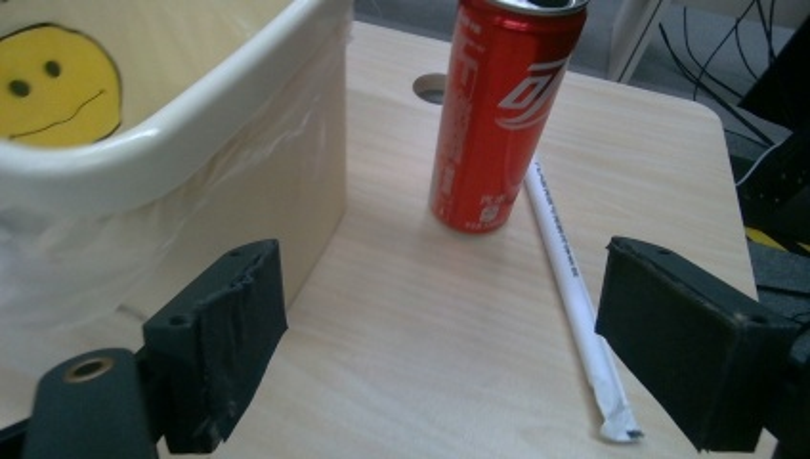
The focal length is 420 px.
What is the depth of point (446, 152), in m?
0.235
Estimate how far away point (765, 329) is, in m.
0.062
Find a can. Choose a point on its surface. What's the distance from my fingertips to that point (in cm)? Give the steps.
Where the fingertips would meet: pixel (437, 253), depth ≈ 11.2 cm
Can: pixel (516, 35), depth ≈ 17.1 cm
Ahead = object depth − fingertip depth = 17.1 − 11.2 = 5.9 cm
Right of the fingertips ≈ 3.8 cm
Down from the fingertips ≈ -8.6 cm
Total distance = √(ahead² + right² + down²) = √(5.9² + 3.8² + (-8.6)²) = 11.1 cm
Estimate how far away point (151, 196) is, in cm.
11.0
